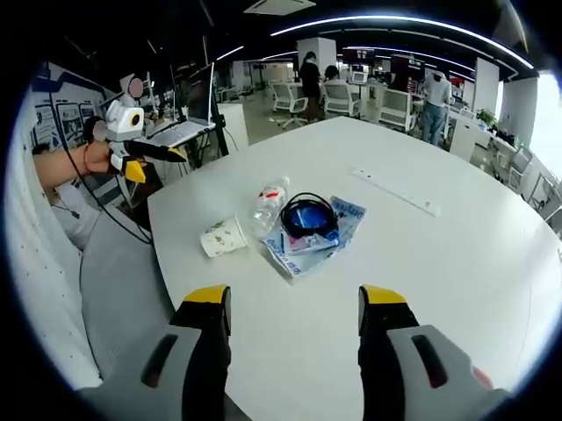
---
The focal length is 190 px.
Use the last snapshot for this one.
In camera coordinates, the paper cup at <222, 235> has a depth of 31.9 cm.
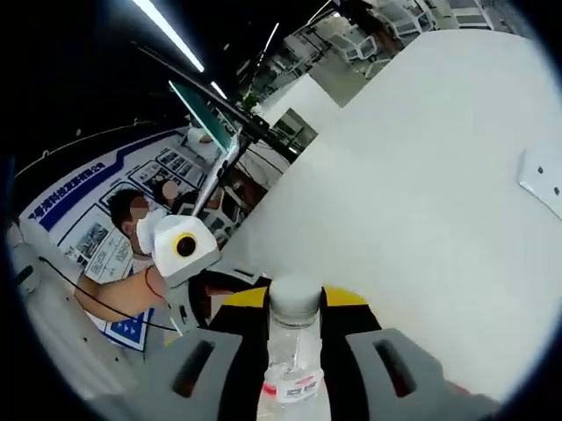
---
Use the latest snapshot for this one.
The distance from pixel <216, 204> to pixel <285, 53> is 472.9 cm.
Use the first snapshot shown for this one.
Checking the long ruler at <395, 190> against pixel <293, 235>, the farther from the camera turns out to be the long ruler at <395, 190>.
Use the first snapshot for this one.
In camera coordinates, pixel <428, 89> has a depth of 164.5 cm.
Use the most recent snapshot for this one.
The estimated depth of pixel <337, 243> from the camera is 24.0 cm.
